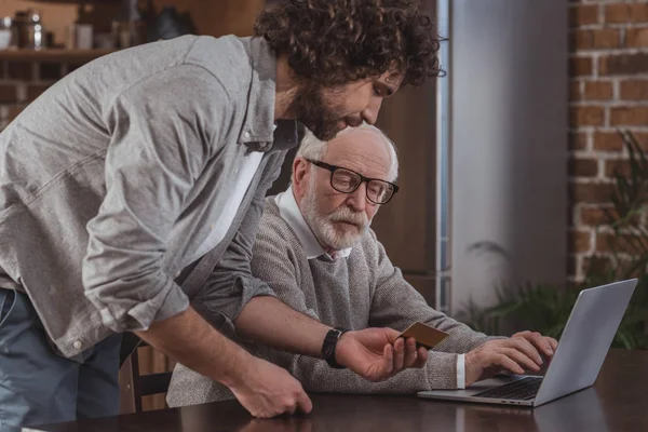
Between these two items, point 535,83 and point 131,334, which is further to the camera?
point 535,83

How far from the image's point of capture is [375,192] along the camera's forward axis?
99.7 inches

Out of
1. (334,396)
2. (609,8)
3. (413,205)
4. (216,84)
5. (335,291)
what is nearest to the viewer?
(216,84)

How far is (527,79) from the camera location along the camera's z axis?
3721 millimetres

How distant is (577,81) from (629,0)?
0.31m

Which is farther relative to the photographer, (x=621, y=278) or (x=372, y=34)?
(x=621, y=278)

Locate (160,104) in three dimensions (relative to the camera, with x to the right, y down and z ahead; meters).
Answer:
(-0.23, -0.16, 1.69)

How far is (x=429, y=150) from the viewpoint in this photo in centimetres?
329

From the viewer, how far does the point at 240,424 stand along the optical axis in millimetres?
1820

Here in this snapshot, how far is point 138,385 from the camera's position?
2.48 meters

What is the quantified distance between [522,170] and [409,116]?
0.57 m

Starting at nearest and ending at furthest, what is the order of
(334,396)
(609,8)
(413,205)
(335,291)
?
(334,396) → (335,291) → (413,205) → (609,8)

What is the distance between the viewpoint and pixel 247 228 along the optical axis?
224 centimetres

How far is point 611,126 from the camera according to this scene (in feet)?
13.0

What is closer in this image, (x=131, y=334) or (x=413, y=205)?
(x=131, y=334)

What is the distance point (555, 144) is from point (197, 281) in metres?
2.06

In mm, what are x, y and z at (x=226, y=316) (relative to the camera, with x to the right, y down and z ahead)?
(-174, 180, 2146)

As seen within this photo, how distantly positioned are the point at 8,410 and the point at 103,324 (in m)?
0.22

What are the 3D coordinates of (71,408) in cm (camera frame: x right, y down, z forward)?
(-43, 33, 204)

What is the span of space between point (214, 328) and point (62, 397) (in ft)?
1.20

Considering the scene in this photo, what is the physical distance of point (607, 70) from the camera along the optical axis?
396 cm

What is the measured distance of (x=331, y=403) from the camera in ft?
6.63

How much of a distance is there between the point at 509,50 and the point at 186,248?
1919 mm
